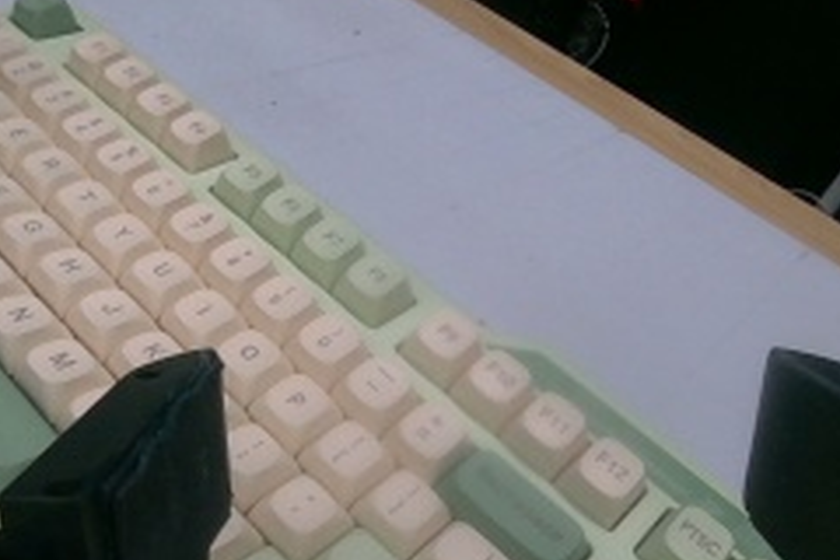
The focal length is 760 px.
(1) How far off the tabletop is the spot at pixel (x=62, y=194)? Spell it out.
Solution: three centimetres
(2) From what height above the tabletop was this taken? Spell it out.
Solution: eighteen centimetres
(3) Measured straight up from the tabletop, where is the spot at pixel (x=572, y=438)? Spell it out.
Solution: four centimetres
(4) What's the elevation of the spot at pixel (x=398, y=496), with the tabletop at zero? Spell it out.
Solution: three centimetres
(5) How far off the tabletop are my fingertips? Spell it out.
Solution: ten centimetres
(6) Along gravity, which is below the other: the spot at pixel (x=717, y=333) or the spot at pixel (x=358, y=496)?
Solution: the spot at pixel (x=717, y=333)
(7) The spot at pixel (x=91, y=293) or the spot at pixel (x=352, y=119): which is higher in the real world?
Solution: the spot at pixel (x=91, y=293)
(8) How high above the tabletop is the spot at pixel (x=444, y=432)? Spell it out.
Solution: three centimetres
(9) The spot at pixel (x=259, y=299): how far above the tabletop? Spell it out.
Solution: three centimetres
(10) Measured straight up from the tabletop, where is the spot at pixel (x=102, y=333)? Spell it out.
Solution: three centimetres
